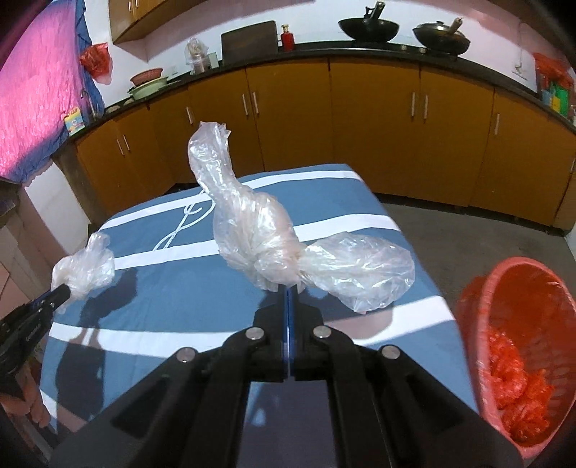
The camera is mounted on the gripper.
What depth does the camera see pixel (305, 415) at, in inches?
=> 4.9 inches
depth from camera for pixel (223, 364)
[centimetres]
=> 5.9 centimetres
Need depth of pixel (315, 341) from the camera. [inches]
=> 2.9 inches
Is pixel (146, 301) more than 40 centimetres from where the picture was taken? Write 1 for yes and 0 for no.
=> 0
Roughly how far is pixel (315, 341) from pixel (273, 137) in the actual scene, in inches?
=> 42.5 inches
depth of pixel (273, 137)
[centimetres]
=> 101.6 centimetres
